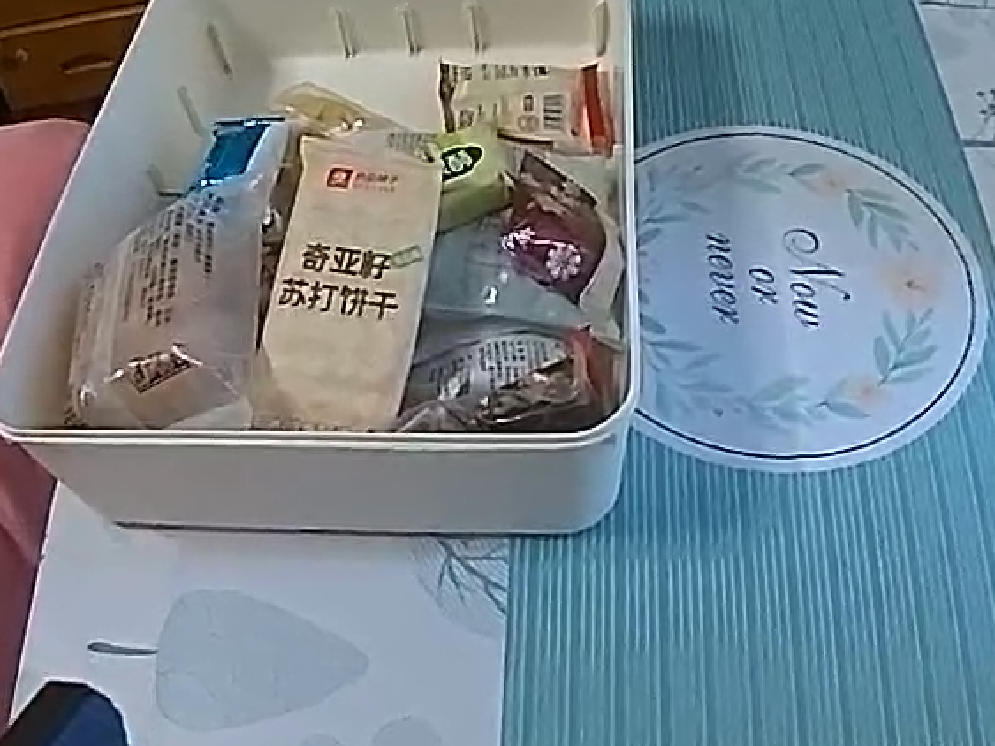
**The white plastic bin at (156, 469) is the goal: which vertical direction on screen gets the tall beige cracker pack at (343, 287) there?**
down

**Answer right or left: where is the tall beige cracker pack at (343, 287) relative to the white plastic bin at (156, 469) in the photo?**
right

